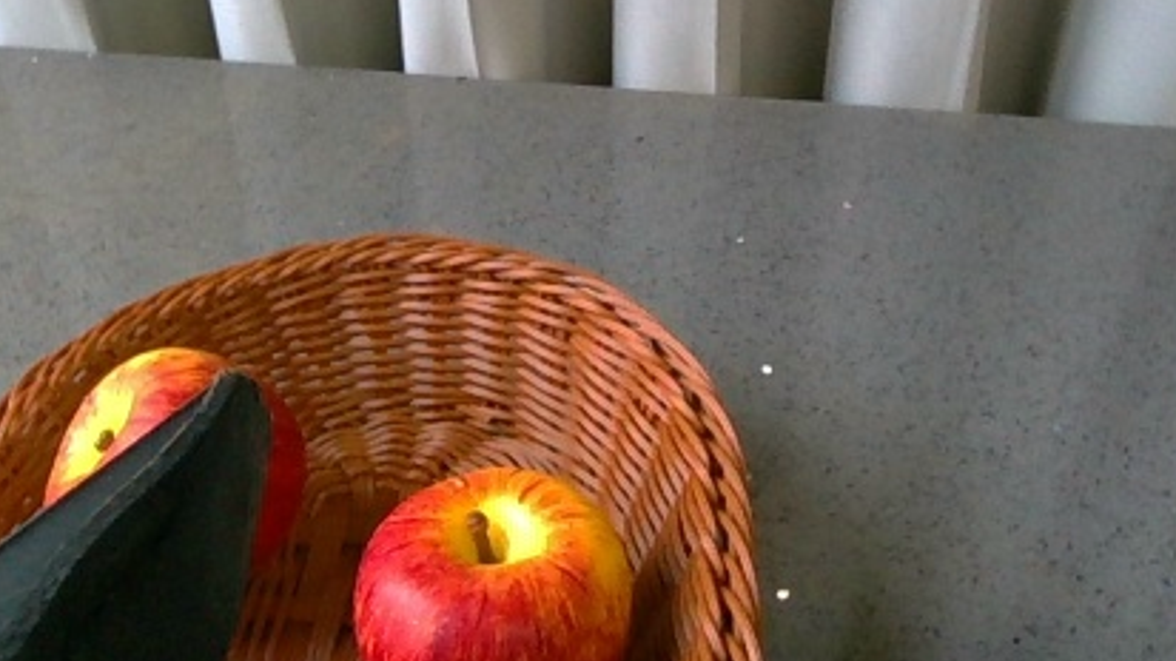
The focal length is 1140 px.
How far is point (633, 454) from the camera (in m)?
0.372
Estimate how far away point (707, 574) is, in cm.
29.9
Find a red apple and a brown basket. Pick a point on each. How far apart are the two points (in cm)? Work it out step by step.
Red apple: pixel (491, 579), depth: about 28.0 cm
Brown basket: pixel (428, 357), depth: about 43.2 cm
Offset in the image plane: about 5.0 cm
Depth offset = 43.2 - 28.0 = 15.2 cm
Total distance = sqrt(offset in the image plane^2 + depth offset^2) = sqrt(5.0^2 + 15.2^2) = 16.0 cm
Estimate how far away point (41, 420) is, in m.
0.363
